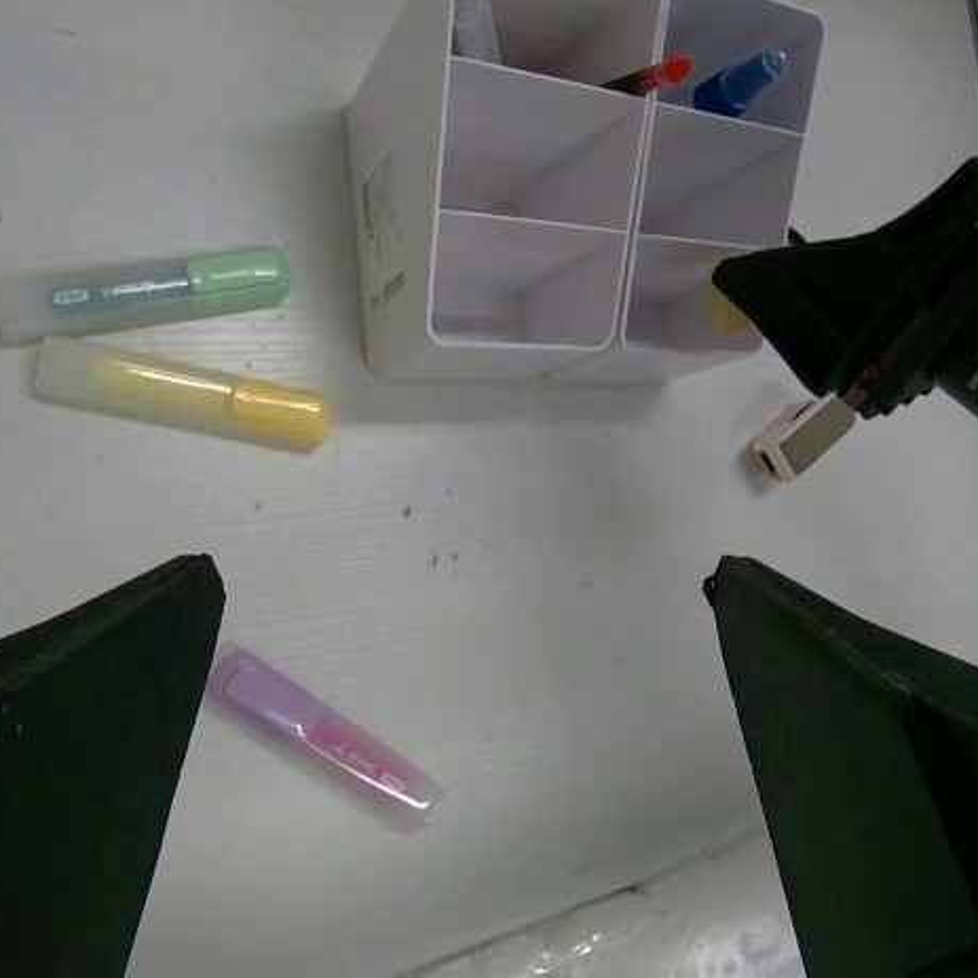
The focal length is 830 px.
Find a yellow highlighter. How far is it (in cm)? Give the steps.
Pixel: (81, 374)
Edges: (40, 366), (330, 424)
Size in the image = √((330 − 40)² + (424 − 366)²) = 296 px
Physical size ≈ 11.6 cm
Distance from the camera = focal length × physical size ÷ size in the image = 830 × 11.6 ÷ 296 = 32.5 cm
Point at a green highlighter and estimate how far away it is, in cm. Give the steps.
Pixel: (146, 292)
Edges: (137, 262), (145, 327)
Size in the image = √((145 − 137)² + (327 − 262)²) = 65 px
Physical size ≈ 2.6 cm
Distance from the camera = focal length × physical size ÷ size in the image = 830 × 2.6 ÷ 65 = 33.2 cm
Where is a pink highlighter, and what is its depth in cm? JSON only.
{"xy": [250, 687], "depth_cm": 34.4}
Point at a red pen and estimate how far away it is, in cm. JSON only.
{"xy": [672, 70], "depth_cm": 32.4}
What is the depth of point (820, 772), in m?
0.104
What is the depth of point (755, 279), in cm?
35.2
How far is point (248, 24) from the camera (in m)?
0.384
